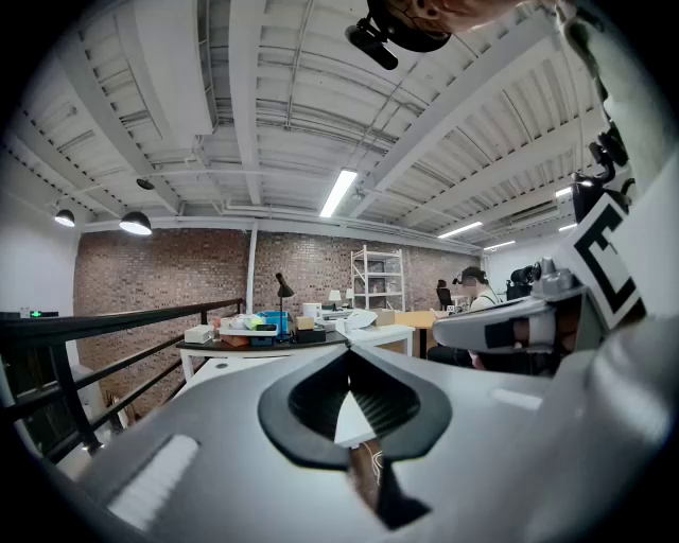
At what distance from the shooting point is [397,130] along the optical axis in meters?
1.575

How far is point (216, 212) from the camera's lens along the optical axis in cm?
280.4

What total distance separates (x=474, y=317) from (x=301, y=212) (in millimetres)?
3089

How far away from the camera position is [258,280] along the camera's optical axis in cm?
290.8

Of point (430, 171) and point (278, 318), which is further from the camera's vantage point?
point (430, 171)

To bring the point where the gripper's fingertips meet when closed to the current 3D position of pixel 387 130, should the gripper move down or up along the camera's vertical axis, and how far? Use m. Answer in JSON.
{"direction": "up", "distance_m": 1.750}

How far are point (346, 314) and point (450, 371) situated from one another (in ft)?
8.856

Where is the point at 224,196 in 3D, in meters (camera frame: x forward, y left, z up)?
(2.427, 2.186, 1.318)

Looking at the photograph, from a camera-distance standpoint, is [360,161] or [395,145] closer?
[395,145]

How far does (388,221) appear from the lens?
4130 millimetres

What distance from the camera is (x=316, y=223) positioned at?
11.414ft

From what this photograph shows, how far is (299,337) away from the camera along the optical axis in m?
1.015

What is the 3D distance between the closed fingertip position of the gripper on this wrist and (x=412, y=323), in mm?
1532

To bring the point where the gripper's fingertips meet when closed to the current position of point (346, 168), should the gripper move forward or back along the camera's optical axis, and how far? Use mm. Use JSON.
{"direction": "forward", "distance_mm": 1475}

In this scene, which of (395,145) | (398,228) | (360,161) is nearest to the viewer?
(395,145)

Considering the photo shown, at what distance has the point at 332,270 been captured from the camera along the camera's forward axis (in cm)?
346.1

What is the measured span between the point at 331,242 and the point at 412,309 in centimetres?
277.2

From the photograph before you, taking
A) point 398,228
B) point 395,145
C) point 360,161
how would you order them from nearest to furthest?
point 395,145 → point 360,161 → point 398,228

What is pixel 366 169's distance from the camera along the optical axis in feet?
7.506

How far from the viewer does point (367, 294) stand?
2904mm

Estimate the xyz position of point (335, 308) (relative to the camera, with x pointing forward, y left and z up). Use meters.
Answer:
(2.666, 0.120, -0.682)

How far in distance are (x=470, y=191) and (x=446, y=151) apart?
107.7cm

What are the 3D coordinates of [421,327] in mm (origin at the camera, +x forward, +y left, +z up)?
(1322, -714, -539)

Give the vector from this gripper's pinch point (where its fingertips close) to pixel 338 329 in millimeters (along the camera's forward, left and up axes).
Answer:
(1256, 42, -491)

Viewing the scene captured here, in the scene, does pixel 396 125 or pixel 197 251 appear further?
pixel 197 251

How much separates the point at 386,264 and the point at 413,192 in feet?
5.864

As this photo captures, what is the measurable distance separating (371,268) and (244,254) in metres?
2.794
